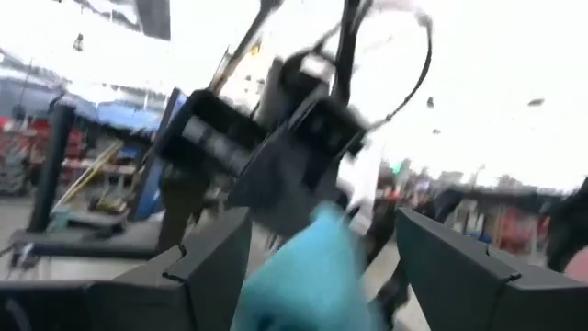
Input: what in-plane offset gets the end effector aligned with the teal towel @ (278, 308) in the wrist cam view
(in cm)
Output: 1.6 centimetres left, then 2.1 centimetres down
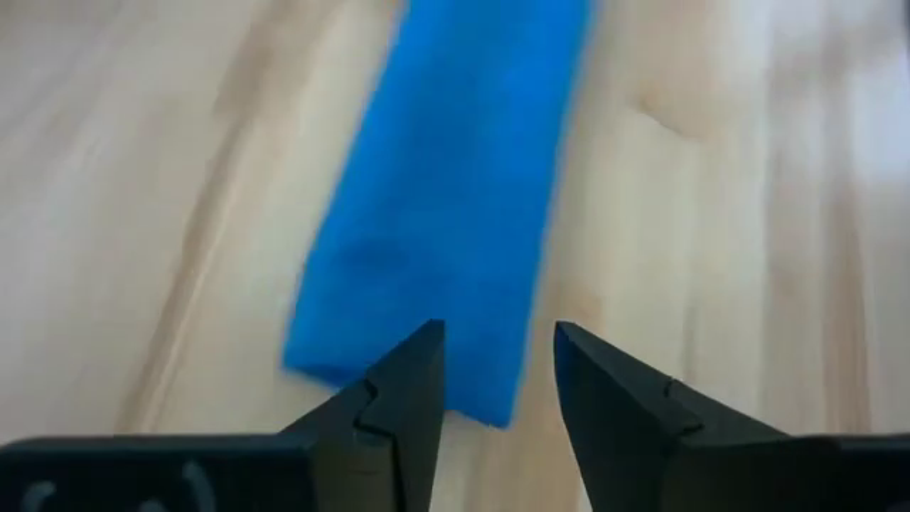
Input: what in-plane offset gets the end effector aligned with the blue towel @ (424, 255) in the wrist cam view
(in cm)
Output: 2.1 centimetres left, then 0.7 centimetres up
